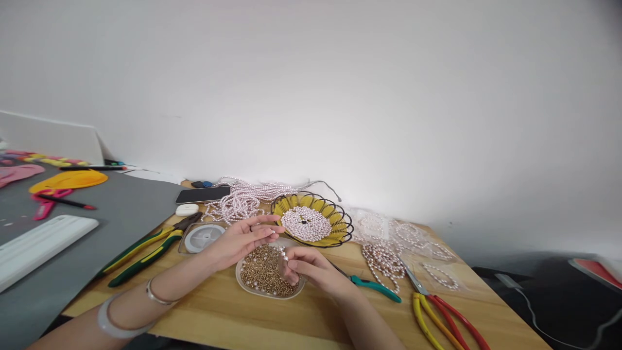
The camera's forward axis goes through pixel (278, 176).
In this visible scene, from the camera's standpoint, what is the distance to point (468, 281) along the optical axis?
35.8cm

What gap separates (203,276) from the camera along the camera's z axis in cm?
23.0

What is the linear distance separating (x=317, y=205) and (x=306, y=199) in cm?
4.2

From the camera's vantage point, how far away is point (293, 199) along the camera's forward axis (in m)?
0.47

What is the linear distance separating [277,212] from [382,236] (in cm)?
30.4

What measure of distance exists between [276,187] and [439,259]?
0.50m

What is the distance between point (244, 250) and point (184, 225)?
0.19 m

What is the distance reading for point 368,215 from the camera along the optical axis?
483mm

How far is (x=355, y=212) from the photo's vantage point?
496 mm

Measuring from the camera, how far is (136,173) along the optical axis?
0.52 m

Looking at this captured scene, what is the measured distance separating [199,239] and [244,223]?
134 millimetres

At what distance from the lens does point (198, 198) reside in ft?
3.28

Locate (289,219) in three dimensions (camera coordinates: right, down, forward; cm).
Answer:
(3.1, 15.9, 41.9)

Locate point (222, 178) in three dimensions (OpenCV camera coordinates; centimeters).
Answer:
(-19.7, 1.4, 53.1)

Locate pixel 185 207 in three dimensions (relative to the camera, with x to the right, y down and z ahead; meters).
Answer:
(-0.245, 0.111, 0.400)

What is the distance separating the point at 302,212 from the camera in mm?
455

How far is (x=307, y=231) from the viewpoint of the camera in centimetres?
38.9
